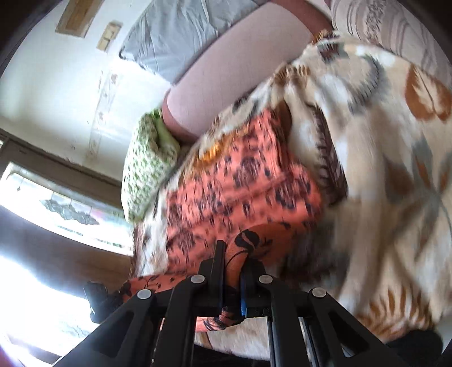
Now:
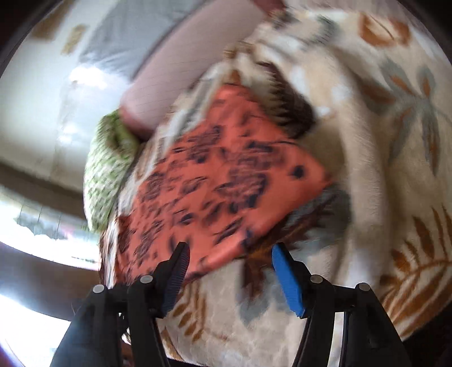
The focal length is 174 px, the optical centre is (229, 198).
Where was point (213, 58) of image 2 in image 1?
[261, 75]
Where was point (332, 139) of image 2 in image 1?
[353, 216]
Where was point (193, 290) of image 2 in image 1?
hidden
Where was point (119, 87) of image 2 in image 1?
[161, 90]
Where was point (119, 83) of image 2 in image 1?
[160, 85]
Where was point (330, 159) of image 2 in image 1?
[347, 232]
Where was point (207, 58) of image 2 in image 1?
[253, 74]
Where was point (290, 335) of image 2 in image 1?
hidden
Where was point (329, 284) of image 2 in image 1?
on the gripper
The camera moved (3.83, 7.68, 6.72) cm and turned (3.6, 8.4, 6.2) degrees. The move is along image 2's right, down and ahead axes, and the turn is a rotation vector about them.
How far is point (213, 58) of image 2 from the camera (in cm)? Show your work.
Same point in image 1: (261, 75)
Lens distortion: too large to triangulate
Depth by eye ≈ 43.2 cm
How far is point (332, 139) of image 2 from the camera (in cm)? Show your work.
Same point in image 1: (353, 216)
Lens distortion: too large to triangulate
Depth by eye ≈ 14.1 cm
